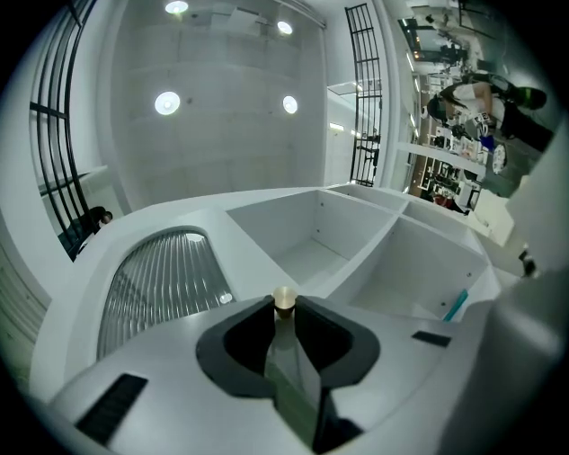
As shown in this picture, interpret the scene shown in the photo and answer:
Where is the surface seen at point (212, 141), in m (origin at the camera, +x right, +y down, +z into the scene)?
(-2.086, -2.510, 3.292)

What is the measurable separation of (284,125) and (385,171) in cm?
370.1

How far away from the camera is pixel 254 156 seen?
4222 millimetres

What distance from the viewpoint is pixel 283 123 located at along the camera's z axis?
415.9cm

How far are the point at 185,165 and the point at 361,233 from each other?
4.46 m

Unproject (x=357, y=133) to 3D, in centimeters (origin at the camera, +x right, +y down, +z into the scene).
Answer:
(247.8, -320.4, 376.1)

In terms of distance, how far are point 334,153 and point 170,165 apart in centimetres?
581.9

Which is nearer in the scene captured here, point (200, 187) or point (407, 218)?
point (407, 218)

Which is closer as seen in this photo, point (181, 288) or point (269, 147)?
point (181, 288)

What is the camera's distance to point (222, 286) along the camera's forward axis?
135mm

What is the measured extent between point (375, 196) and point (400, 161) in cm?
453.4

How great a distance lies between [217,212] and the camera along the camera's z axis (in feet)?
0.98

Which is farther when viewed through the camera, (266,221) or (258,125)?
(258,125)

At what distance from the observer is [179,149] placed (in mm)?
2848

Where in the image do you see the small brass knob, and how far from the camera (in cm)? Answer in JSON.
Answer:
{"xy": [284, 299], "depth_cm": 10.6}

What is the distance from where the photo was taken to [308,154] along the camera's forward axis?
487.7 centimetres

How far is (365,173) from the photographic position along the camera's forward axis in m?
4.38

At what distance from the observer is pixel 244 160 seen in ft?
13.35
